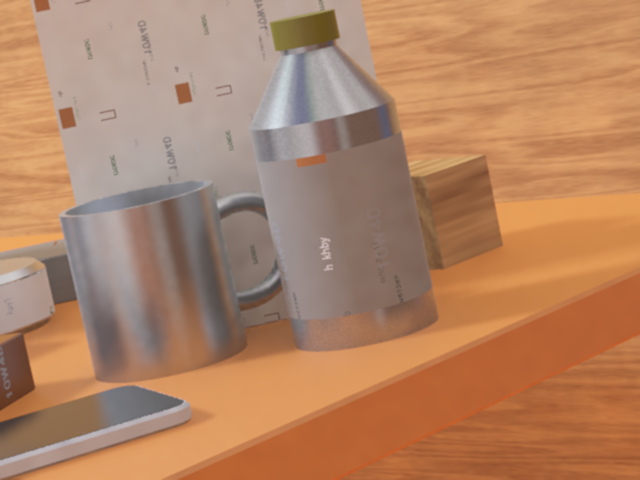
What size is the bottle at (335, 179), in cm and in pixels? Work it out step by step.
Actual span ≈ 14.9 cm
Edge pixels: (302, 15), (369, 344)
Span in pixels = √((369 − 302)² + (344 − 15)²) = 336 px
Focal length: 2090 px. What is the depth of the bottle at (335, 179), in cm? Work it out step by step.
Depth = focal length × actual span / span in pixels = 2090 × 14.9 / 336 = 92.7 cm
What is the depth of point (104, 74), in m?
1.006
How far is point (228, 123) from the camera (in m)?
1.015
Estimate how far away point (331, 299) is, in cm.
92.7
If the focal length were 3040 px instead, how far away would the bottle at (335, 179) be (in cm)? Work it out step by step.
Depth = focal length × actual span / span in pixels = 3040 × 14.9 / 336 = 134.8 cm
